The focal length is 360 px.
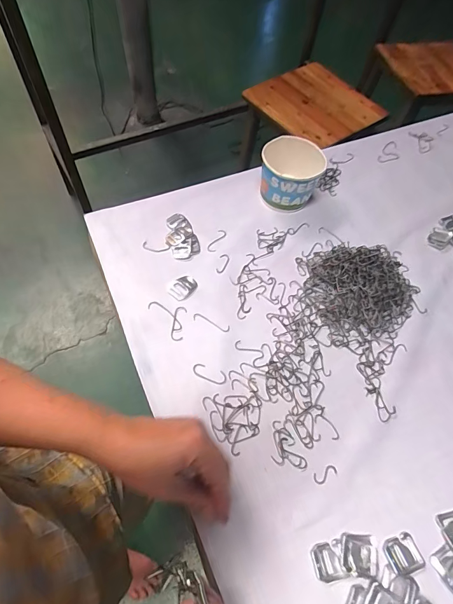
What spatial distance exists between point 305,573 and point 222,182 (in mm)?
527

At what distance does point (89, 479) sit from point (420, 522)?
0.384m

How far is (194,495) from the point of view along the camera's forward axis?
307 millimetres

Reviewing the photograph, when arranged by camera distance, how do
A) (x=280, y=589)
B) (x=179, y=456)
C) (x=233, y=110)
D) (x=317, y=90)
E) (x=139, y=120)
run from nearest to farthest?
(x=179, y=456), (x=280, y=589), (x=317, y=90), (x=233, y=110), (x=139, y=120)

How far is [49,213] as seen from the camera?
1.684m

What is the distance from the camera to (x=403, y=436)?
41.5 centimetres

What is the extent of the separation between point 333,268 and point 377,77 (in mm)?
1052

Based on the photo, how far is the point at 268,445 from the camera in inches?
15.90

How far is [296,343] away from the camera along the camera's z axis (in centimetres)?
46.5

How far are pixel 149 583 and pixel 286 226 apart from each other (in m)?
0.965

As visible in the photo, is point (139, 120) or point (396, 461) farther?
point (139, 120)

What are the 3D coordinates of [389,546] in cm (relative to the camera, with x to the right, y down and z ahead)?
(16.3, 24.5, 36.2)

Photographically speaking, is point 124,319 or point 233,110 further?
point 233,110

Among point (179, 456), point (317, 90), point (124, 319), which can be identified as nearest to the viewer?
point (179, 456)

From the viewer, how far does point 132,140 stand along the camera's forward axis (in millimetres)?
1339

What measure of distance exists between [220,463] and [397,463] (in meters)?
0.216

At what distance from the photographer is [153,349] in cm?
44.2

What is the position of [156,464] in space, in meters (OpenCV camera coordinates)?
(-0.056, 0.131, 0.291)

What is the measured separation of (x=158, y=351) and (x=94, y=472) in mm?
196

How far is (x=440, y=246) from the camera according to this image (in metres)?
0.554

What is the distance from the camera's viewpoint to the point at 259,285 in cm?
50.3

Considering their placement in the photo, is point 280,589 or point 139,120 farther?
point 139,120

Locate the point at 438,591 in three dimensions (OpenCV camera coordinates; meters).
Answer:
(0.203, 0.278, 0.347)
